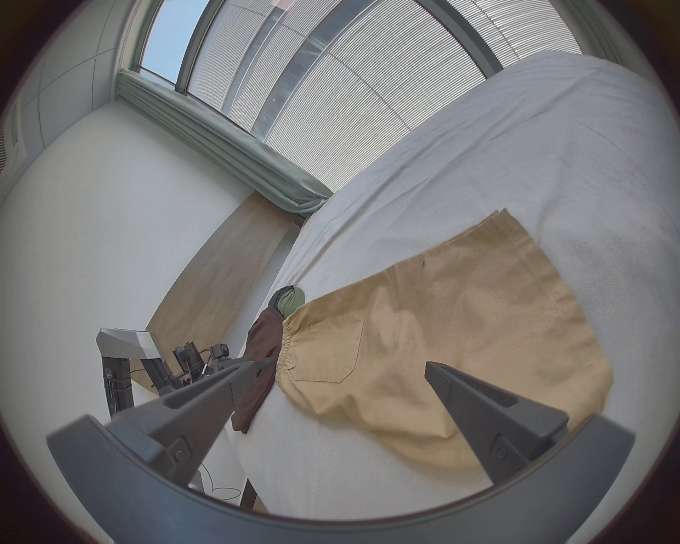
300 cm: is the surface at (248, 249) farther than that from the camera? no
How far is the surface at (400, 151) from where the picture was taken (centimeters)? 70.2 cm
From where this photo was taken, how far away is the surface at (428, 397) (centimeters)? 14.6 cm
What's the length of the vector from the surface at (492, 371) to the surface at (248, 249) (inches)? 48.9 in
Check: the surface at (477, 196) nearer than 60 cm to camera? yes
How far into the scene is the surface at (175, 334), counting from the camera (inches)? 27.2 in
